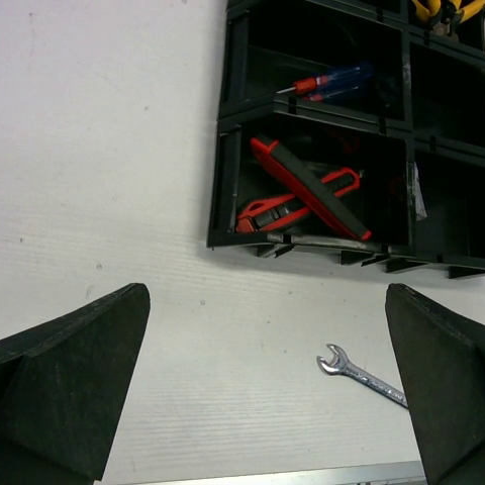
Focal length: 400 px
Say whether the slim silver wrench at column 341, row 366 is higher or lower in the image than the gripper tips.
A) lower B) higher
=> A) lower
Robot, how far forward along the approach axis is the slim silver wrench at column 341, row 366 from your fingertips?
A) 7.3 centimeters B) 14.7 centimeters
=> A) 7.3 centimeters
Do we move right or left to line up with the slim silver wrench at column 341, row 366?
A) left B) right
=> B) right
